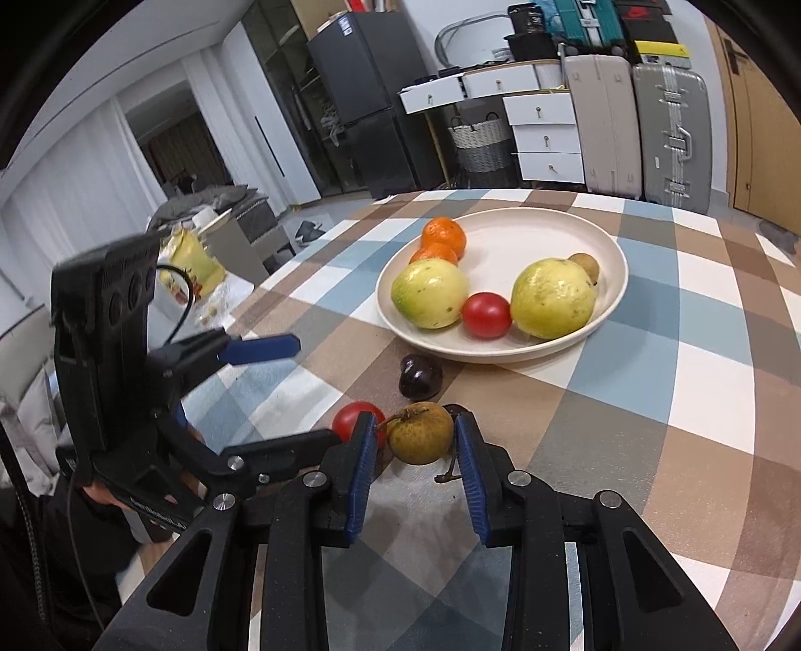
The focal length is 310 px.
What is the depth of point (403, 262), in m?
0.29
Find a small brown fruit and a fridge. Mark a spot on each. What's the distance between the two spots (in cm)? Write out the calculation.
Small brown fruit: at (419, 433), depth: about 11.0 cm
Fridge: at (361, 110), depth: about 174.1 cm
Difference across the image: about 180.2 cm
Depth difference = 174.1 - 11.0 = 163.1 cm
Distance = sqrt(difference across the image^2 + depth difference^2) = sqrt(180.2^2 + 163.1^2) = 243.1 cm
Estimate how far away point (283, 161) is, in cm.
281.8
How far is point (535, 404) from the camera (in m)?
0.18
